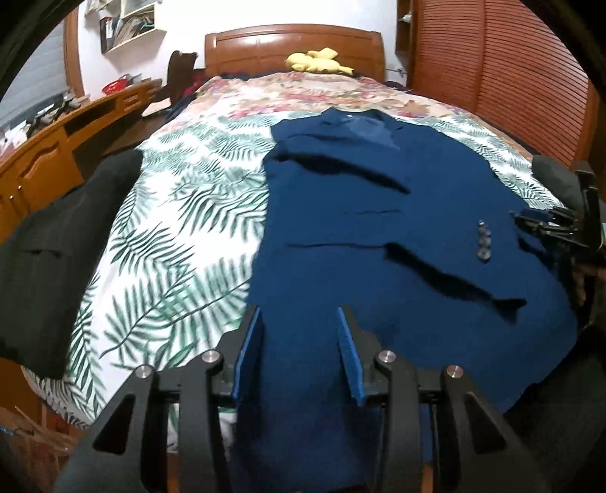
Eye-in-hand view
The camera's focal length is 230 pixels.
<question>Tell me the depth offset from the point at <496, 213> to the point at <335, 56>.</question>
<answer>1117 mm</answer>
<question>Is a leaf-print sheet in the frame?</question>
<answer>Yes</answer>
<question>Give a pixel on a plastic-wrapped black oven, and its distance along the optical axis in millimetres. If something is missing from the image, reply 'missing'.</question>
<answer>missing</answer>
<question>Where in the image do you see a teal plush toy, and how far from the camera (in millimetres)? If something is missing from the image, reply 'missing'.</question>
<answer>missing</answer>
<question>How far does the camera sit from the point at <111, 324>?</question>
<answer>137 mm</answer>
